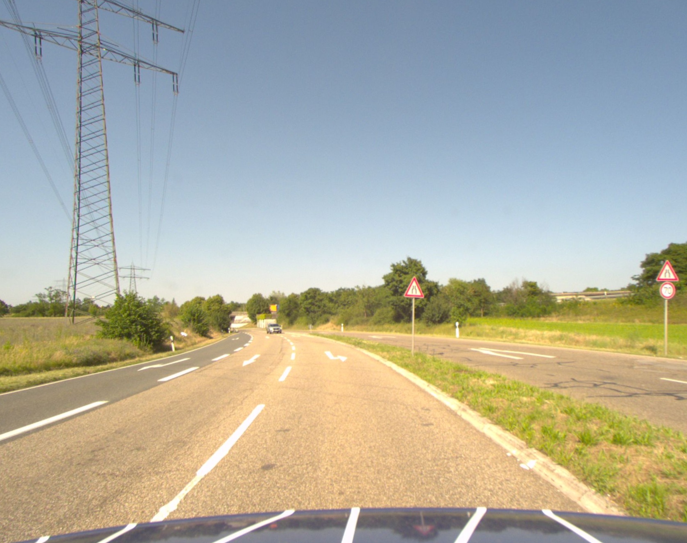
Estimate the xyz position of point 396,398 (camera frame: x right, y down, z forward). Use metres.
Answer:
(1.13, 2.64, 7.43)

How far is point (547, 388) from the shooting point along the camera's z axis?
7861 millimetres

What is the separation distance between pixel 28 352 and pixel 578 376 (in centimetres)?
2085

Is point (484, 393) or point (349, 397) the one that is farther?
point (349, 397)

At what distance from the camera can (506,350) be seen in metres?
17.1

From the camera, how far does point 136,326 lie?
24798 mm

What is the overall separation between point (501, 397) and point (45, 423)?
328 inches

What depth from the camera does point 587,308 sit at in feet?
181

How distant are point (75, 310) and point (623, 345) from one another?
6623 centimetres

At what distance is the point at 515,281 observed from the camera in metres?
63.5

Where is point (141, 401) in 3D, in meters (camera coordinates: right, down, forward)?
(-4.60, 2.96, 8.34)

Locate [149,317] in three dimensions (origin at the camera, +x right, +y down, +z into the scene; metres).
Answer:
(-13.11, 3.22, 25.57)

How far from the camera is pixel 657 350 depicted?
15.0m

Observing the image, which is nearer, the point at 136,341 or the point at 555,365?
the point at 555,365

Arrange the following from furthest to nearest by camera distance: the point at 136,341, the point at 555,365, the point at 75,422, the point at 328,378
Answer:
the point at 136,341, the point at 555,365, the point at 328,378, the point at 75,422

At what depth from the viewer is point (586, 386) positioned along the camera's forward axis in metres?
7.90

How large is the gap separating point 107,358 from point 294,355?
30.9 ft

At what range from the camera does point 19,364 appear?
13.4 meters

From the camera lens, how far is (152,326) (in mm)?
25272

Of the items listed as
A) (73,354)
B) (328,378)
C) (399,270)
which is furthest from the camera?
(399,270)

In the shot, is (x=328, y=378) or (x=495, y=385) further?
(x=328, y=378)

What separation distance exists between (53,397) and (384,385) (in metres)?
8.35

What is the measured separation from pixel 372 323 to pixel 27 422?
49.4 metres
